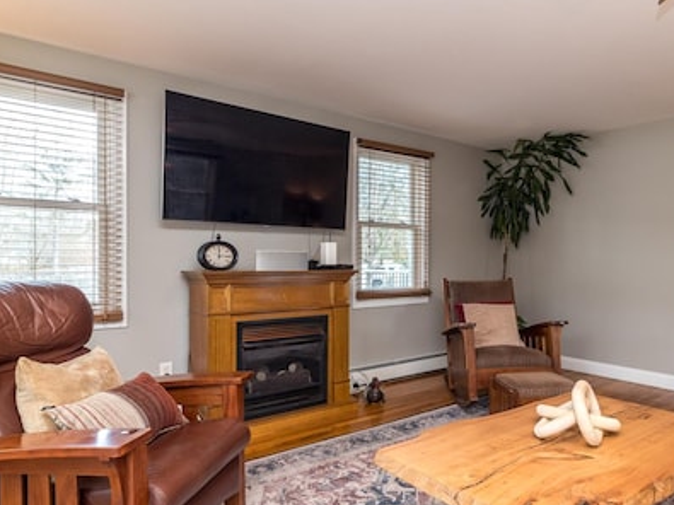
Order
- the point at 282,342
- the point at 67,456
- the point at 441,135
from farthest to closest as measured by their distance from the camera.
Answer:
the point at 441,135, the point at 282,342, the point at 67,456

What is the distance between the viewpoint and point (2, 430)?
68.6 inches

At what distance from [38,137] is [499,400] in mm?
3348

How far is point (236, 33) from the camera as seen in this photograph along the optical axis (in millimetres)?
2856

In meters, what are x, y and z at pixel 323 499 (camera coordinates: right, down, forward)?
(-0.05, 1.18, 2.30)

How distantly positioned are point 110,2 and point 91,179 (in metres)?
1.12

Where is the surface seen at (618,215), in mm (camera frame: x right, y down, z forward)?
(2736, -356, 4391)

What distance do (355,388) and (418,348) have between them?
2.94 ft

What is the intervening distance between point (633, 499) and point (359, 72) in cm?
290

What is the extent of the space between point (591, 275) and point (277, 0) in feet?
12.7

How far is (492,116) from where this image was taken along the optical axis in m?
4.19

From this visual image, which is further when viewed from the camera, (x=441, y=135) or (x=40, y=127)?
(x=441, y=135)

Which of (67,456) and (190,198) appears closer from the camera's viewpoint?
(67,456)

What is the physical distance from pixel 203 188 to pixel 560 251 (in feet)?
11.8

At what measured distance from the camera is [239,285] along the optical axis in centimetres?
340

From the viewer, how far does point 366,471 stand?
2575 millimetres

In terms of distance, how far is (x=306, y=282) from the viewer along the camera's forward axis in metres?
3.67

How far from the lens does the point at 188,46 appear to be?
308 centimetres

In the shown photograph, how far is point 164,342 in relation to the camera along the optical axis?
348 cm

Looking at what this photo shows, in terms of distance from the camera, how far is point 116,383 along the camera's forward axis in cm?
215

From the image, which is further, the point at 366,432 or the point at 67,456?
the point at 366,432

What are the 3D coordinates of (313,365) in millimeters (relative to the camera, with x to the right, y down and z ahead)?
(-164, 881, 3751)

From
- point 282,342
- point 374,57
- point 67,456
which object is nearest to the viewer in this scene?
point 67,456
